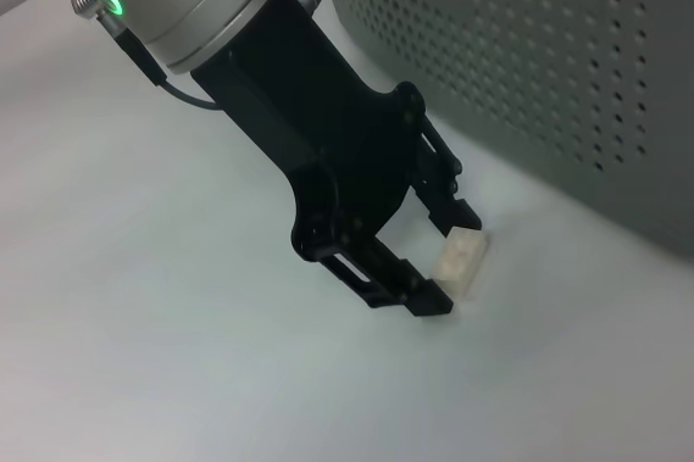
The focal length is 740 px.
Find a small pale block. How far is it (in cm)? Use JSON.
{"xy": [460, 261], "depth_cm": 33.8}
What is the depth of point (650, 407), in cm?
27.8
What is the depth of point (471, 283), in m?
0.339
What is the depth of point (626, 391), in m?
0.285
